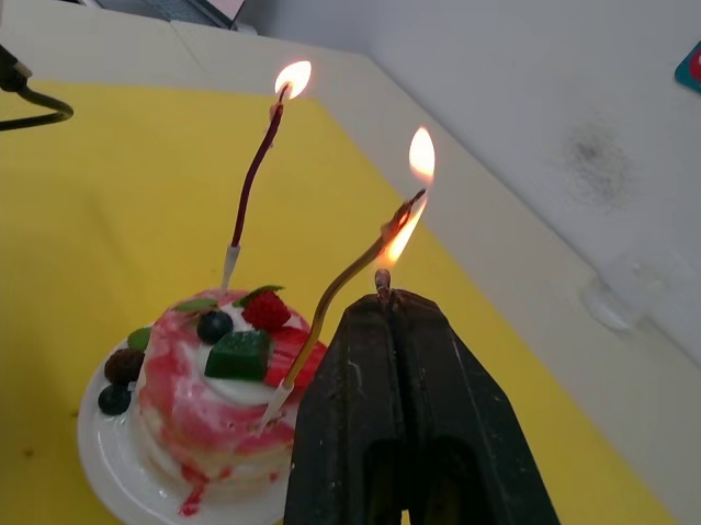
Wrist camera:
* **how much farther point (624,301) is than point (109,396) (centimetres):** 34.7
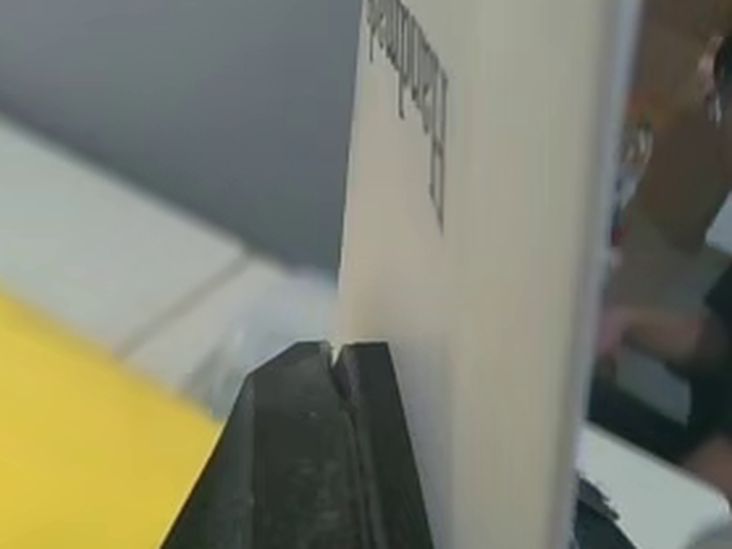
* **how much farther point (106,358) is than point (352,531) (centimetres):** 47.5
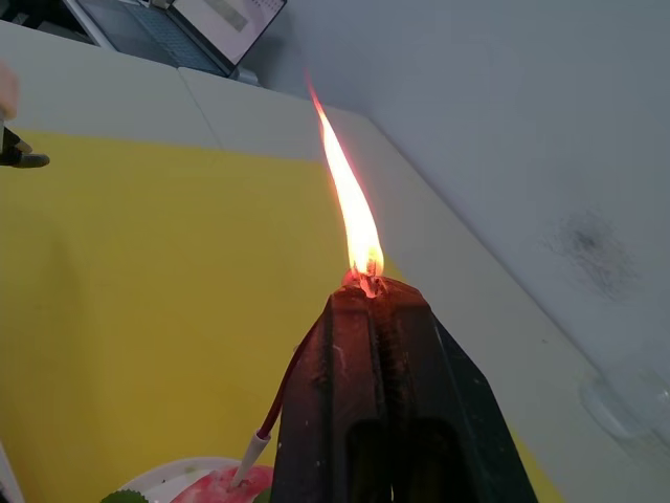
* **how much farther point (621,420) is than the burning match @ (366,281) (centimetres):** 38.3
